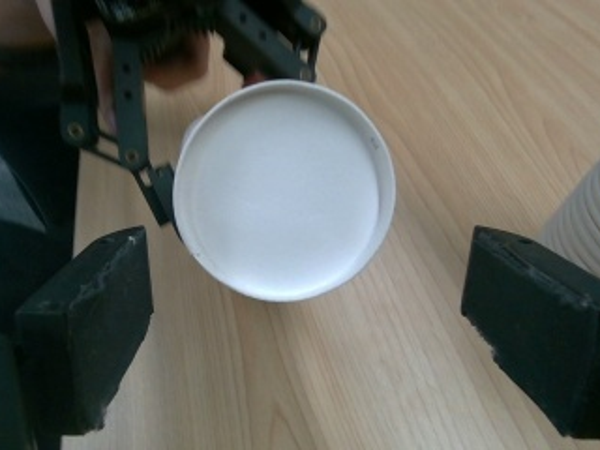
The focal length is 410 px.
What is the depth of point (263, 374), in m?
0.199
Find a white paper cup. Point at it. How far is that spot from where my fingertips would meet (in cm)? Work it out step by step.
Where the fingertips would meet: pixel (303, 248), depth ~ 11.2 cm
White paper cup: pixel (284, 192), depth ~ 13.8 cm
Forward = object depth - fingertip depth = 13.8 - 11.2 = 2.6 cm
Right of the fingertips ~ -0.4 cm
Down from the fingertips ~ -1.7 cm
Distance = sqrt(forward**2 + right**2 + down**2) = sqrt(2.6**2 + (-0.4)**2 + (-1.7)**2) = 3.1 cm
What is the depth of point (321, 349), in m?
0.205
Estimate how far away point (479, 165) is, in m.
0.270
